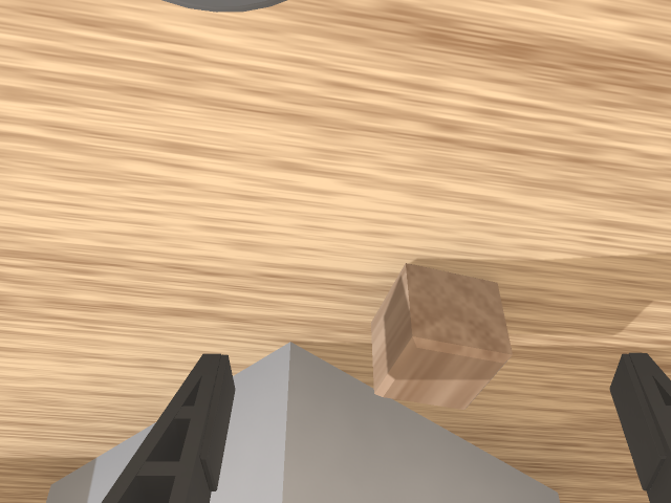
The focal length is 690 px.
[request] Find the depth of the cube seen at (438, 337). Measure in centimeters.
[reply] That's 13cm.
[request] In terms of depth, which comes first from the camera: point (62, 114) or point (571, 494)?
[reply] Point (62, 114) is closest.
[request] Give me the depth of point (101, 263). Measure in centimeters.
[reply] 14cm from the camera.
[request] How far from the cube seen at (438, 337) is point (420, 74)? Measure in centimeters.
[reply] Roughly 5cm.
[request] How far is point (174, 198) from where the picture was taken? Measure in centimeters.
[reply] It's about 13cm away.
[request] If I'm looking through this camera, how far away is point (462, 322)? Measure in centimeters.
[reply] 13cm or so.
